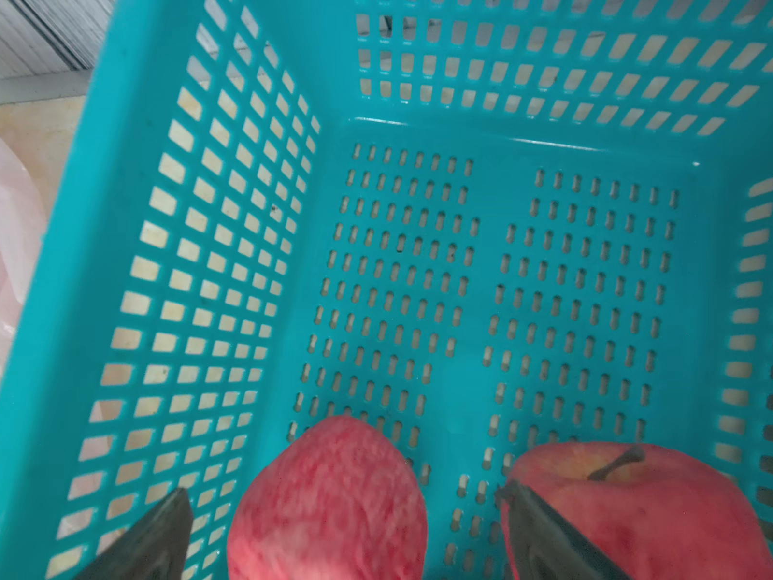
<question>My hand camera: how far up or down to the basket at (205, 252) from my aim, in centimetres? Tell me briefly.</question>
<answer>Roughly 5.0 centimetres up.</answer>
<question>Relative to the gripper's current aim, how far over and up or down is the apple at (321, 527), in centimetres? Answer in a sentence.</question>
<answer>Slide 1.1 centimetres to the left and 1.9 centimetres down.</answer>
<question>What left-right shift would put the TCP in line with the basket at (205, 252), in centimetres? Tell me briefly.</question>
<answer>About 5.7 centimetres to the left, I think.</answer>
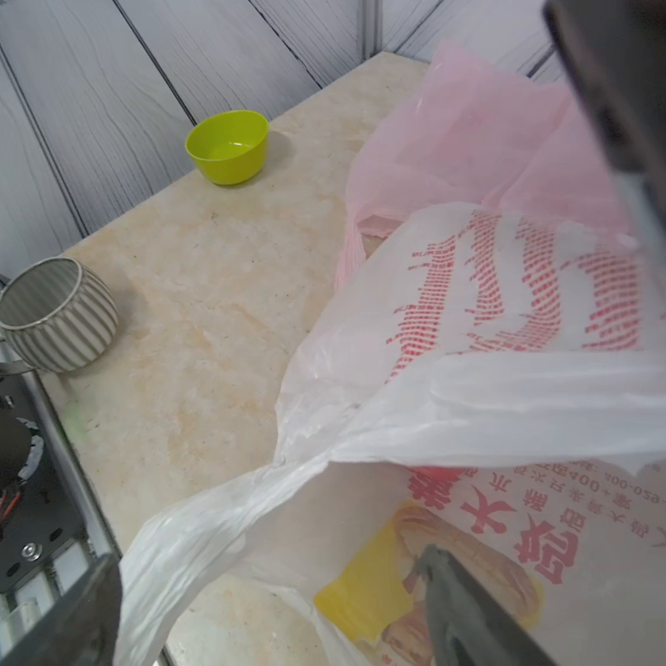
<question>What left-right shift would put the TCP in line with the ribbed grey ceramic bowl at (56, 317), in centimetres? Tell me briefly.</question>
<answer>About 19.7 centimetres to the left, I think.</answer>
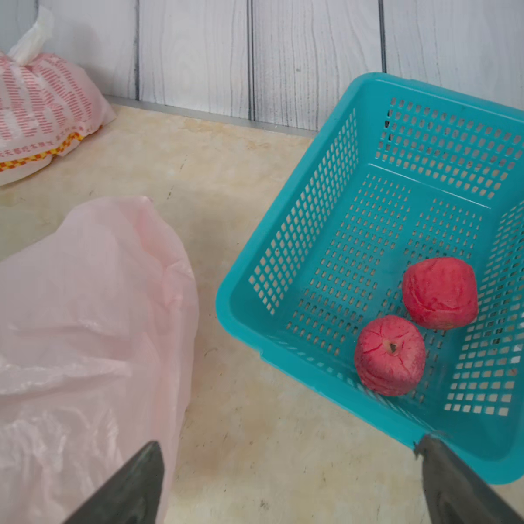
<question>What left-right shift would put the TCP in line with the basket at (308, 217), in centimetres? Tell me briefly.</question>
<answer>About 1.2 centimetres to the right, I think.</answer>
